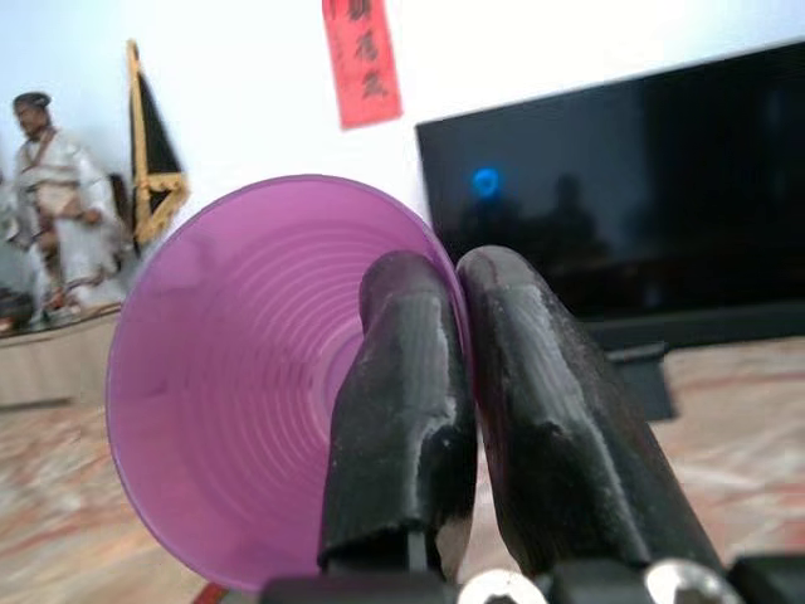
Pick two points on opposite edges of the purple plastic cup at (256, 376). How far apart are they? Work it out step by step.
Actual size ~ 7.4 cm
Edges: (158, 539), (370, 188)
Size in the image = sqrt((370 - 158)**2 + (539 - 188)**2) = 410 px
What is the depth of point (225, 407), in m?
0.127
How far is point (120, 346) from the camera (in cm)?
9.9
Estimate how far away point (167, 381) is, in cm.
11.1
